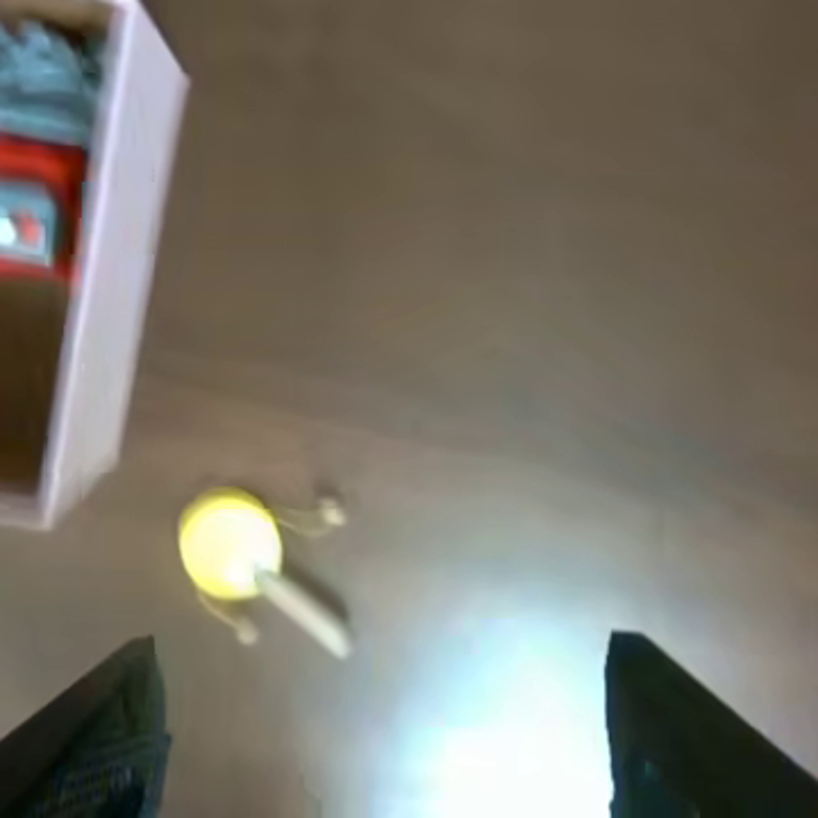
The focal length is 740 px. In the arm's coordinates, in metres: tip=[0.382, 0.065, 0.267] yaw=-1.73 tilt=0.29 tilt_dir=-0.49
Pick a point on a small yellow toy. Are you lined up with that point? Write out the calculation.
Small yellow toy: at (232, 546)
Where the gripper would land: (315, 388)
Gap right in the picture ≈ -0.042 m
Gap up in the picture ≈ -0.079 m
Picture right, in the arm's axes = (cos(yaw), sin(yaw)) = (cos(-1.73), sin(-1.73)) = (-0.159, -0.987)
Picture up, in the arm's axes = (-sin(yaw), cos(yaw)) = (0.987, -0.159)
Move = gap right · picture right + gap up · picture up = -0.042 · (-0.159, -0.987) + (-0.079) · (0.987, -0.159) = (-0.071, 0.054) m
Target = tip + move = (0.382, 0.065) + (-0.071, 0.054) = (0.311, 0.119) m
Length of the move = √((-0.071)² + 0.054²) = 0.089 m
Lined up (within 0.02 m)? 0.089 ≥ 0.02, so no
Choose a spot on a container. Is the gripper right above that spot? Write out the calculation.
Container: at (112, 273)
Where the gripper would land: (315, 388)
Gap right in the picture ≈ -0.082 m
Gap up in the picture ≈ 0.055 m
Picture right, in the arm's axes = (cos(yaw), sin(yaw)) = (cos(-1.73), sin(-1.73)) = (-0.159, -0.987)
Picture up, in the arm's axes = (-sin(yaw), cos(yaw)) = (0.987, -0.159)
Move = gap right · picture right + gap up · picture up = -0.082 · (-0.159, -0.987) + 0.055 · (0.987, -0.159) = (0.067, 0.072) m
Target = tip + move = (0.382, 0.065) + (0.067, 0.072) = (0.449, 0.137) m
Length of the move = √(0.067² + 0.072²) = 0.098 m
Lined up (within 0.02 m)? 0.098 ≥ 0.02, so no
